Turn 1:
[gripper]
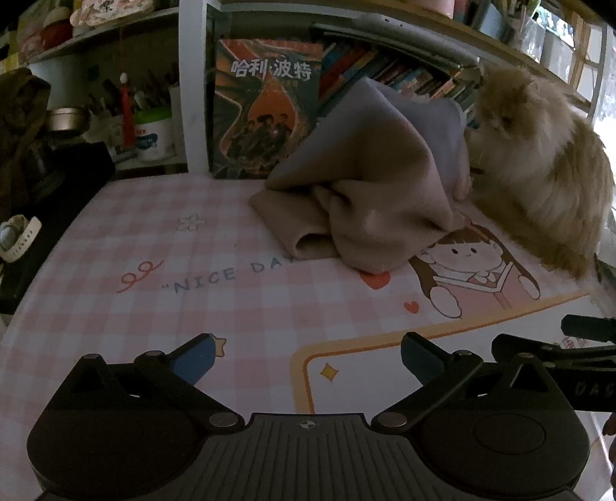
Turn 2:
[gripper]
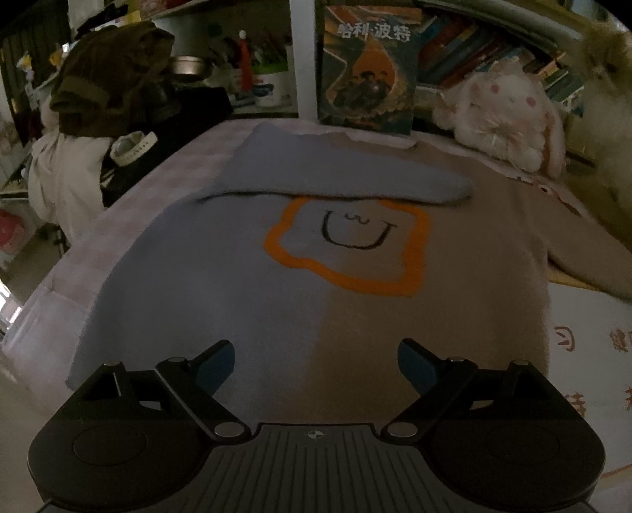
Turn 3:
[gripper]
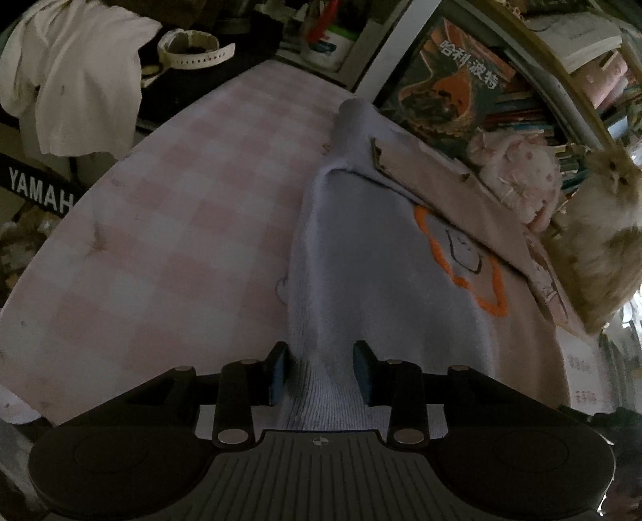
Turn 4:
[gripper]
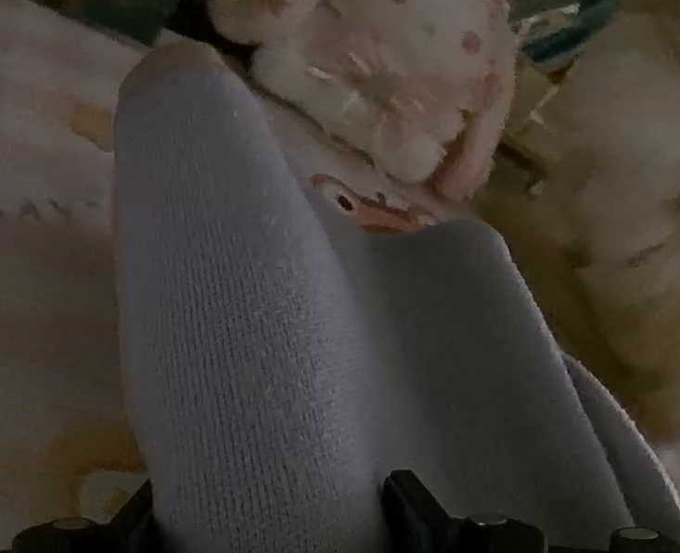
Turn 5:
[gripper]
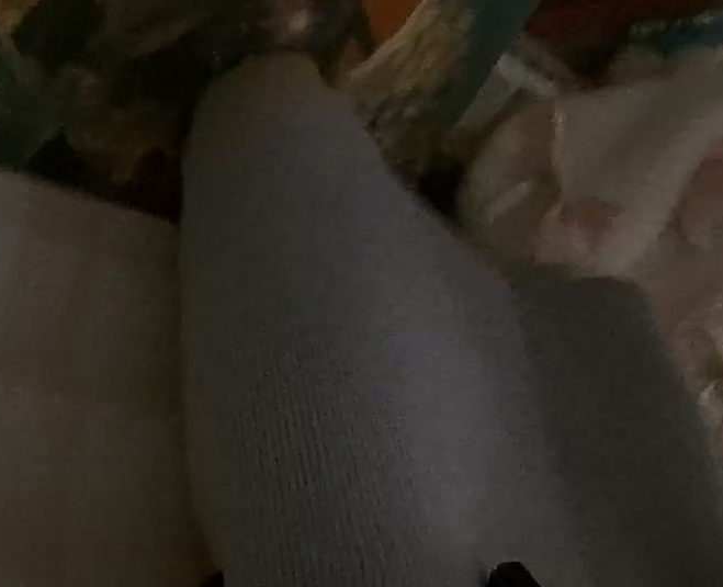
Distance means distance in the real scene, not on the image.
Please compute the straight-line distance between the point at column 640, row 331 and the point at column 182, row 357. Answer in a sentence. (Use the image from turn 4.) The estimated distance from the point at column 182, row 357 to the point at column 640, row 331 is 44.9 centimeters.
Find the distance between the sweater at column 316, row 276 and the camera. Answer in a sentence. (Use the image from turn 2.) The estimated depth of the sweater at column 316, row 276 from the camera is 21.4 centimeters.
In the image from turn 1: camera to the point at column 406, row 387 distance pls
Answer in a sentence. The distance from the camera to the point at column 406, row 387 is 20.1 centimeters.
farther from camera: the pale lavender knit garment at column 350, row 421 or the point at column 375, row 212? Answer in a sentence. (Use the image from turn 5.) Of the pale lavender knit garment at column 350, row 421 and the point at column 375, row 212, the more distant from the viewpoint is the point at column 375, row 212.
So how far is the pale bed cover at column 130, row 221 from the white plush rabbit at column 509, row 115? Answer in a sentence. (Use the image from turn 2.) As the crow flies, the pale bed cover at column 130, row 221 to the white plush rabbit at column 509, row 115 is 54.3 centimeters.
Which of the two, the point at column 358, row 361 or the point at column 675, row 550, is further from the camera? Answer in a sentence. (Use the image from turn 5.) Ranking the point at column 358, row 361 and the point at column 675, row 550 by depth, the farther comes out as the point at column 675, row 550.
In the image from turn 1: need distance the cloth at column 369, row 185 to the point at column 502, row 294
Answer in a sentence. The segment joining the cloth at column 369, row 185 and the point at column 502, row 294 has a length of 20.5 centimeters.
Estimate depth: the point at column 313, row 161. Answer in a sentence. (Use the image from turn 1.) Seen from the camera, the point at column 313, row 161 lies at a depth of 33.3 centimeters.
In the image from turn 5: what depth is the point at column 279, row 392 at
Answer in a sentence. Relative to the camera, the point at column 279, row 392 sits at a depth of 14.4 centimeters.
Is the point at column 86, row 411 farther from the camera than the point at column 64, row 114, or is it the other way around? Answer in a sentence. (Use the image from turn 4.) Of the point at column 86, row 411 and the point at column 64, row 114, the one sitting further away is the point at column 64, row 114.
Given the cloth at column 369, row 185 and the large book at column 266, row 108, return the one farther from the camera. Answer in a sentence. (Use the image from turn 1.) Comparing how far the cloth at column 369, row 185 and the large book at column 266, row 108 are from the camera, the farther is the large book.
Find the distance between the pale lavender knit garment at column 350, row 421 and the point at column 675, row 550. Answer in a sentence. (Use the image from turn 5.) The distance separating the pale lavender knit garment at column 350, row 421 and the point at column 675, row 550 is roughly 9.7 centimeters.
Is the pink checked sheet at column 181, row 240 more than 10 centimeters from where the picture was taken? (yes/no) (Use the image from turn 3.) yes
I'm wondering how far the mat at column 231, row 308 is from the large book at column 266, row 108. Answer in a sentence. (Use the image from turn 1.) The vector from the large book at column 266, row 108 to the mat at column 231, row 308 has a length of 29.4 centimeters.
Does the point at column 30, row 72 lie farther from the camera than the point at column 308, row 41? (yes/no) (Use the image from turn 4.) no
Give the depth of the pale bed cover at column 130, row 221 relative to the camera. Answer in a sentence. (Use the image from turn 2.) In camera coordinates, the pale bed cover at column 130, row 221 has a depth of 30.2 centimeters.
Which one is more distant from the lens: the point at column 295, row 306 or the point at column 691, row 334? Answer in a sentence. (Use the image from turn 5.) When the point at column 295, row 306 and the point at column 691, row 334 are compared by camera distance, the farther is the point at column 691, row 334.
